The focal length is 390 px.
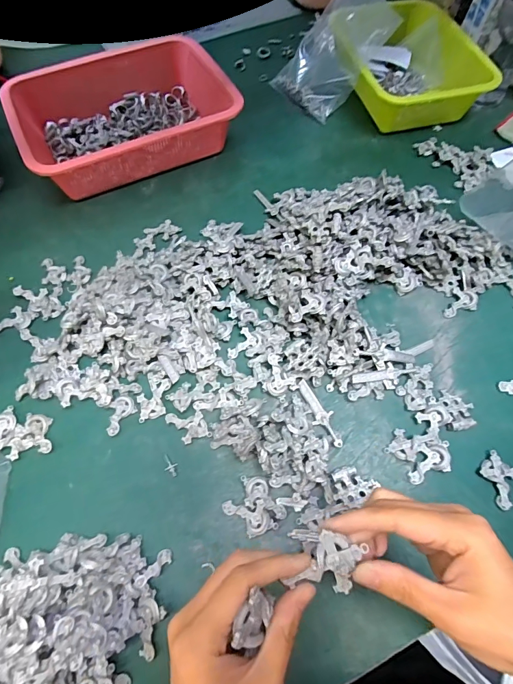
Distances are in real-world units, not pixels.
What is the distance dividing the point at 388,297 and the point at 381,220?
0.309ft

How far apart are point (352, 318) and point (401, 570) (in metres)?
0.276

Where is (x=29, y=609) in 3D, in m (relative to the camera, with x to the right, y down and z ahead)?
(-0.172, 0.202, 0.290)

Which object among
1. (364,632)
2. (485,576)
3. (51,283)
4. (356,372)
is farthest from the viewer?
(51,283)

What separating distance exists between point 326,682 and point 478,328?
0.384 metres

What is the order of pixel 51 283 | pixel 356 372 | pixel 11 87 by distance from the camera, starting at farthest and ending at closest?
pixel 11 87 → pixel 51 283 → pixel 356 372

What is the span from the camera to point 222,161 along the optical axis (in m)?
0.594

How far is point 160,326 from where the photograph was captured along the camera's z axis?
0.441 metres

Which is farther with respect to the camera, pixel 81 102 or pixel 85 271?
pixel 81 102

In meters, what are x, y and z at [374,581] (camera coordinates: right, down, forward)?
(0.064, 0.132, 0.218)

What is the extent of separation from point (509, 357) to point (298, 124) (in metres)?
0.477

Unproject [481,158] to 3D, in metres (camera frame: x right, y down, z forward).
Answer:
(0.343, -0.281, 0.609)

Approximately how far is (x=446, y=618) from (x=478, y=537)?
45mm

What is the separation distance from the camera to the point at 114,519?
36.9 cm

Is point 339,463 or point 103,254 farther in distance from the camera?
point 103,254

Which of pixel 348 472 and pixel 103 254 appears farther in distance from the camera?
pixel 103 254

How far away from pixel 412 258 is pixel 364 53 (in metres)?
0.368

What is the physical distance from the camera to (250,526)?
35.8 cm

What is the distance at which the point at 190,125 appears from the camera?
571 mm

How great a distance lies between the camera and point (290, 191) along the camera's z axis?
1.799ft

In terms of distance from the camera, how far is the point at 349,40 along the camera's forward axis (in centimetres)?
62.5

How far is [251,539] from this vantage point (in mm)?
356

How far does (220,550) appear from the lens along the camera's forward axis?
35.3 centimetres
